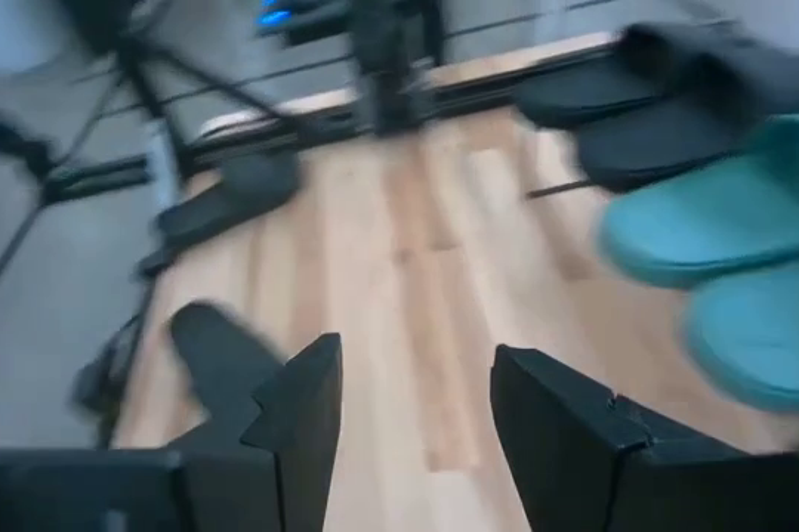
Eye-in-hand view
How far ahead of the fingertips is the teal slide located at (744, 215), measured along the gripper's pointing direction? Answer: 21.4 centimetres
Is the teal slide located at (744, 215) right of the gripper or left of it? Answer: right
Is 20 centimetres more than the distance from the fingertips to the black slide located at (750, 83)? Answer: no
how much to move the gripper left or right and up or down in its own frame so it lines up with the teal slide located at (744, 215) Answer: 23.9 centimetres to the right; 2.3 centimetres down
